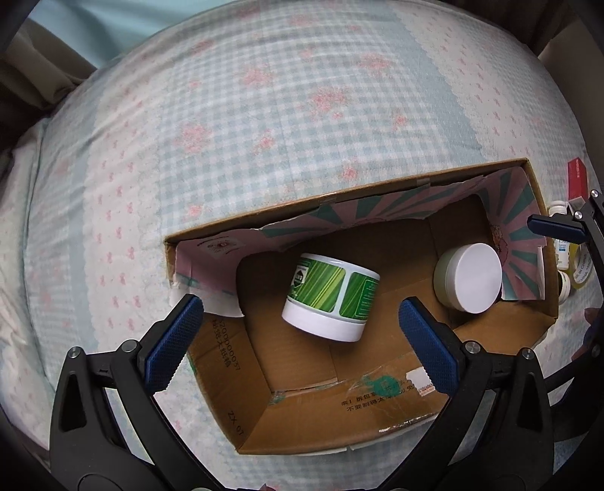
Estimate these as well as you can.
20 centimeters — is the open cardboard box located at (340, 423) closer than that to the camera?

yes

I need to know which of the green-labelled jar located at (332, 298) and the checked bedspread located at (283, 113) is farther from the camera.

The checked bedspread is farther.

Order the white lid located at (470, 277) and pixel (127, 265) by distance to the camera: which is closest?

The white lid located at (470, 277) is nearer.

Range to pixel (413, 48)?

Its depth is about 25.8 centimeters.

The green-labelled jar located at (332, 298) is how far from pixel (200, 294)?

That's roughly 9.4 centimeters.

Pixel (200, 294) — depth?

Depth: 15.1 centimeters.

